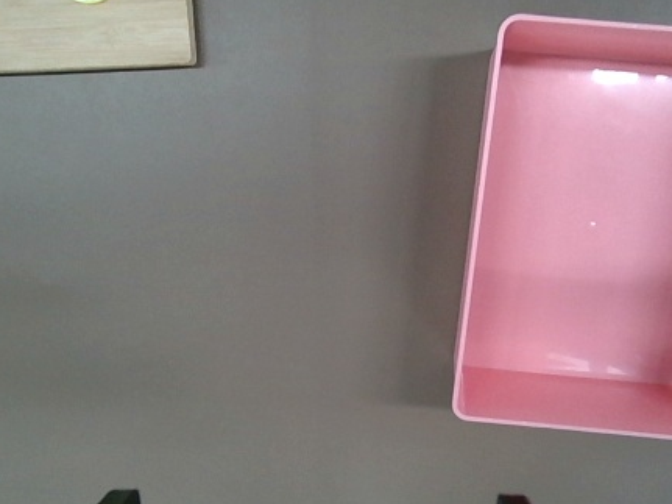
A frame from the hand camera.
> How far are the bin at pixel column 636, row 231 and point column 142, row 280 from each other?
482 millimetres
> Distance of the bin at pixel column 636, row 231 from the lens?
554 millimetres
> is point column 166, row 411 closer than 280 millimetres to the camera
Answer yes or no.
no
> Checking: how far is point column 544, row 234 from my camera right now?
564 millimetres
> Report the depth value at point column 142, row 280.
613 millimetres
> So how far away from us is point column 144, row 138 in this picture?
586 millimetres
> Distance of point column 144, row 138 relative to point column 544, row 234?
390 millimetres
